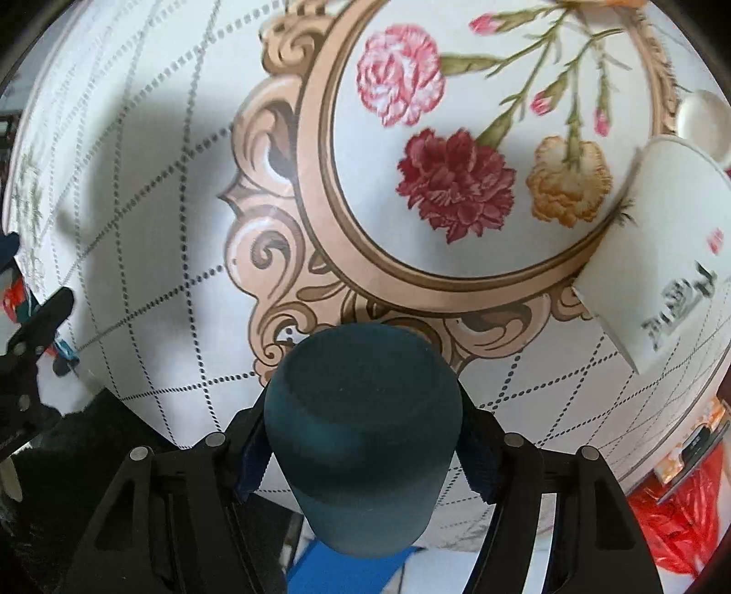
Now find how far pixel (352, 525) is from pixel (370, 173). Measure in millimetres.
approximately 129 millimetres
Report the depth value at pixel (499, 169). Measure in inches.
approximately 3.6 inches
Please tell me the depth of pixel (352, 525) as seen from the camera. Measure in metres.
approximately 0.077 metres
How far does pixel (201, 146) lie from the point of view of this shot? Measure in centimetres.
approximately 9.4 centimetres
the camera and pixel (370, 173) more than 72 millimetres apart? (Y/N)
Y
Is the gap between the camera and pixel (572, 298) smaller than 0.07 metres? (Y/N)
N
